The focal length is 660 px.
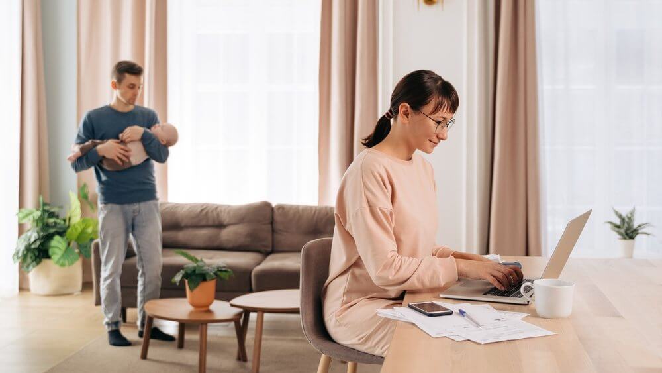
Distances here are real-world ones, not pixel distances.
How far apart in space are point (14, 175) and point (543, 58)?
3874mm

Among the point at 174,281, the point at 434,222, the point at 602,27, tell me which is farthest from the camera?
the point at 602,27

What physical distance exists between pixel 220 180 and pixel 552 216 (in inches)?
95.6

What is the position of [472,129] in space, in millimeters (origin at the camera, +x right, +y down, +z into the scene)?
(969, -389, 4480)

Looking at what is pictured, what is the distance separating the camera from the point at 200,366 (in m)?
2.99

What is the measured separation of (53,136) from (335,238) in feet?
13.2

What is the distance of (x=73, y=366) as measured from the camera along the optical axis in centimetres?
314

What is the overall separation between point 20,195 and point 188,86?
150 centimetres

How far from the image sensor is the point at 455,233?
4562mm

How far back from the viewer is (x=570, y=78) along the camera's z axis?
447 centimetres

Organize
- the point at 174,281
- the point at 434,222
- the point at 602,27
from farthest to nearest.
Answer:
the point at 602,27 → the point at 174,281 → the point at 434,222

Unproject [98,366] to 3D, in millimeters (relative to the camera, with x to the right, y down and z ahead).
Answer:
(-1113, 862, 3141)

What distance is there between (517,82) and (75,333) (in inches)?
126

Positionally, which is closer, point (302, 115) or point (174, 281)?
point (174, 281)

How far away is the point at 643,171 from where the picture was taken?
4434 millimetres

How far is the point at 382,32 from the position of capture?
455 cm

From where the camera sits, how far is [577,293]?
1.66 meters

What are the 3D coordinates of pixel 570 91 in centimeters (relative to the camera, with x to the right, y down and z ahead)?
(164, -65, 448)

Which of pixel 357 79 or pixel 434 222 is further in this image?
pixel 357 79

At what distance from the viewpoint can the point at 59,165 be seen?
5.19 meters

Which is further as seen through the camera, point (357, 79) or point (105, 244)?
point (357, 79)

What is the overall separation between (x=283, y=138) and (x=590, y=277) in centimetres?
331

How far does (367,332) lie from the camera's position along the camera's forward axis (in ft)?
5.49
